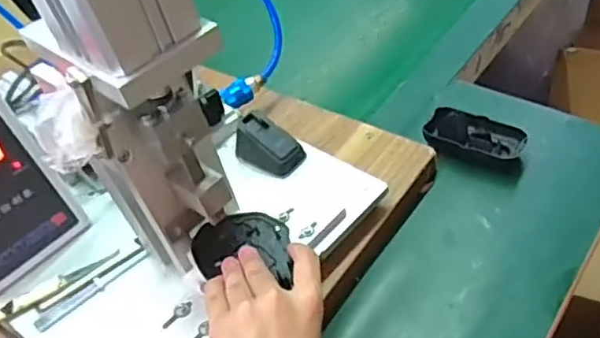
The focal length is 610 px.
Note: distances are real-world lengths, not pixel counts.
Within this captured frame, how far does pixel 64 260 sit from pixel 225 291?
0.212m

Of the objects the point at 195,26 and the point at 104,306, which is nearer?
the point at 195,26

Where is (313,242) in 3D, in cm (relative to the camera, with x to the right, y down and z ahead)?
(1.5, 6.5, 54.4)

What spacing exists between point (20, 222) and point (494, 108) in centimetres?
48.8

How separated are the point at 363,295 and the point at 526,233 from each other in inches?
6.75

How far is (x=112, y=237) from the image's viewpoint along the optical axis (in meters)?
0.606

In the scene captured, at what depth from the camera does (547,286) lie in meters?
0.524

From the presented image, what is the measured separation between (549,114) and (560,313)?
27.8 centimetres

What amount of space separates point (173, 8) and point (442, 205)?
1.149 feet

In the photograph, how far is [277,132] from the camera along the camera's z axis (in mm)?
624

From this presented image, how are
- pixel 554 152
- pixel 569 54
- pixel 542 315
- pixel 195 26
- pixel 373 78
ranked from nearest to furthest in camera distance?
pixel 195 26 → pixel 542 315 → pixel 554 152 → pixel 373 78 → pixel 569 54

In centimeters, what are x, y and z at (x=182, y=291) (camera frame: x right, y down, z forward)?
(-9.4, 10.4, 53.0)

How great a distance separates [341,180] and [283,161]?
2.34 inches

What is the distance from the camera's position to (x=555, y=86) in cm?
105.5

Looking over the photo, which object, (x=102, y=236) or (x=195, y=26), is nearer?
(x=195, y=26)

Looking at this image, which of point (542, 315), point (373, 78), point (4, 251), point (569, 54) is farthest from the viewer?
point (569, 54)

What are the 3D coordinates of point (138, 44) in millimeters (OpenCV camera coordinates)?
(-81, -64, 357)

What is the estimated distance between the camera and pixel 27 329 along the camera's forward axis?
0.546m

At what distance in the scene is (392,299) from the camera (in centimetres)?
55.3

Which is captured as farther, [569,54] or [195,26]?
[569,54]

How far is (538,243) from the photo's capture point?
55.9 cm

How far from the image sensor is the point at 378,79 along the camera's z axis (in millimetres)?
792

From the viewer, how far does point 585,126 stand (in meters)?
0.668
